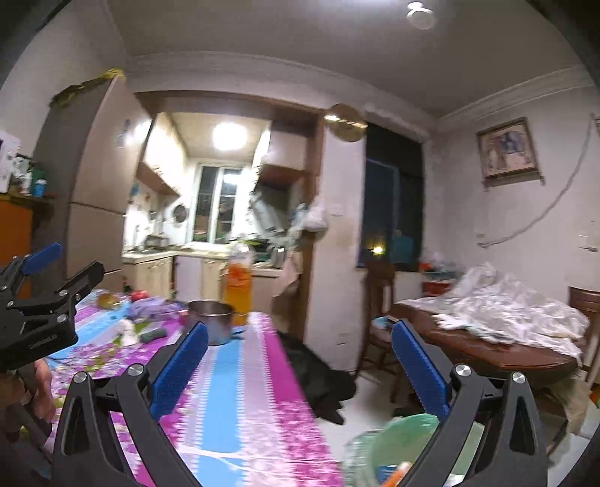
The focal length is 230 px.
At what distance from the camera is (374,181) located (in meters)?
1.851

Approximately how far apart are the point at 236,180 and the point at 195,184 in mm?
721

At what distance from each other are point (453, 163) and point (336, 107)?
1.309 metres

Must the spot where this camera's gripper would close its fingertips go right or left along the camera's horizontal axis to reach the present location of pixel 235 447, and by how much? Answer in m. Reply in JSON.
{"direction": "left", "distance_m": 0.085}

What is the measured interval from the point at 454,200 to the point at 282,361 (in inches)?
87.27

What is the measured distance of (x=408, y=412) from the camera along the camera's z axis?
104.9 cm

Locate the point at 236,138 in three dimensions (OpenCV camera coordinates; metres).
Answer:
(-0.820, -1.532, 2.641)

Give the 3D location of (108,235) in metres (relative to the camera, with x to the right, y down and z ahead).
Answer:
(-1.088, -0.115, 0.971)

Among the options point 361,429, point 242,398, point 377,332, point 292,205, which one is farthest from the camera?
point 292,205

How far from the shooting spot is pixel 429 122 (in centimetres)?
189.0

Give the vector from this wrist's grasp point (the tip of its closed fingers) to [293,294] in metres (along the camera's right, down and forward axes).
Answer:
(-0.044, 0.258, 1.613)

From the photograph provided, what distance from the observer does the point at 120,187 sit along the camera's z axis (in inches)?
40.62

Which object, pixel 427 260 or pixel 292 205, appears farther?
pixel 292 205

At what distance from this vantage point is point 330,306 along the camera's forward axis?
1693 millimetres

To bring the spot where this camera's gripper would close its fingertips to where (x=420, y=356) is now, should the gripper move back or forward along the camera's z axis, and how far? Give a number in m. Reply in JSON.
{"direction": "back", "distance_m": 0.050}

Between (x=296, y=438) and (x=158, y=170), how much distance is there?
2649 mm

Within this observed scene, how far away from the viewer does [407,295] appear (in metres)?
1.924

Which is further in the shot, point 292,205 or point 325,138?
point 292,205

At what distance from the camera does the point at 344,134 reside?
1.658 m

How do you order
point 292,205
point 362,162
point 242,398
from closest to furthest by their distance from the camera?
point 242,398 < point 362,162 < point 292,205

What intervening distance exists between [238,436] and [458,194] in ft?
7.868

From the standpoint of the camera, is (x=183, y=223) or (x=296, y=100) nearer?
(x=296, y=100)

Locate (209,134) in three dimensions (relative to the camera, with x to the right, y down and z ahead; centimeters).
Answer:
(-115.9, -157.1, 252.0)

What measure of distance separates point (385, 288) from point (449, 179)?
134.1 centimetres

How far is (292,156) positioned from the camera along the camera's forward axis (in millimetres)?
1864

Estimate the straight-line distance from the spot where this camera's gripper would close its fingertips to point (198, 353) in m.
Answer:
0.061

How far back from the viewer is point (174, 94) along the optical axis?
4.179 ft
